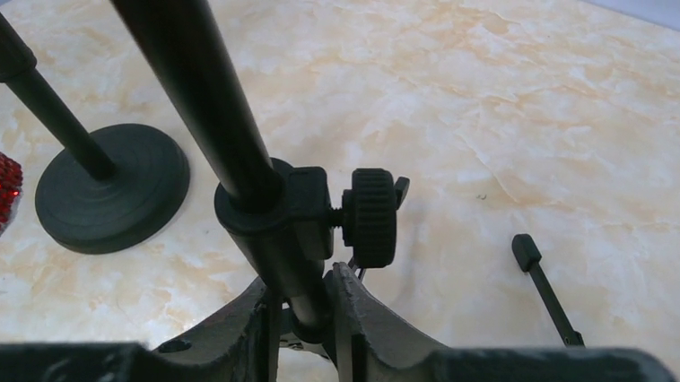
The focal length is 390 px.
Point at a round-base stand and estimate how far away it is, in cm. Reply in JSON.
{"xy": [100, 215], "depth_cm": 26.3}
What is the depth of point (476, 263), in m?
0.243
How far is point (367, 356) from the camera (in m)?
0.069
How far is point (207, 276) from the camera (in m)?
0.251
